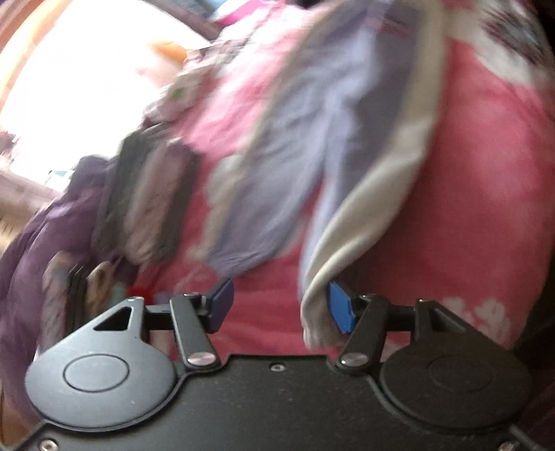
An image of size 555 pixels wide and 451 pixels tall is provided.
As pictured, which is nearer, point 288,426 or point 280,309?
point 288,426

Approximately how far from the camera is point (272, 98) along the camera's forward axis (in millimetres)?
372

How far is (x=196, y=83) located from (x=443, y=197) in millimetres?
779

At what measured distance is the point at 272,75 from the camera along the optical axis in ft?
1.425

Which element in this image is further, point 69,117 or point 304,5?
point 69,117

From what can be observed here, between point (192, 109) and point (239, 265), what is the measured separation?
0.620m

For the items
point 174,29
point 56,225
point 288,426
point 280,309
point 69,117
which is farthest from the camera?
point 69,117

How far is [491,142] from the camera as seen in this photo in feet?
0.537

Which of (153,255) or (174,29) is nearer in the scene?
(153,255)

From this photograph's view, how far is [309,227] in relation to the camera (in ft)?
0.885

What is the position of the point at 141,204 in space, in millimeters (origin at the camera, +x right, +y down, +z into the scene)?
(-248, -34, 419)

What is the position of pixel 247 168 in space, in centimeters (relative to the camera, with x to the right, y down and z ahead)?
(-4.6, -8.1, 37.0)

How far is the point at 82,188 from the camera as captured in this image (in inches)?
24.21

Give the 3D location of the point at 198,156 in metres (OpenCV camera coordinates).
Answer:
(-0.166, -0.140, 0.506)

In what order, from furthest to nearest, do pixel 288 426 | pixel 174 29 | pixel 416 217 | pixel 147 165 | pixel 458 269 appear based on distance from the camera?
pixel 174 29
pixel 147 165
pixel 416 217
pixel 458 269
pixel 288 426

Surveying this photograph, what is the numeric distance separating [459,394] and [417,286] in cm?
15.3

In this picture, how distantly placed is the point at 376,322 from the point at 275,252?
0.705ft

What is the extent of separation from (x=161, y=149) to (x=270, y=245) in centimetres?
29.2

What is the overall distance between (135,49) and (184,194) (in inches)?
133.53

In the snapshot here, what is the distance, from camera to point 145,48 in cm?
249.0

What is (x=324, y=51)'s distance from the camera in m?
0.341

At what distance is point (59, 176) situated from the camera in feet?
6.406

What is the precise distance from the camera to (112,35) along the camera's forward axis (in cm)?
210.0
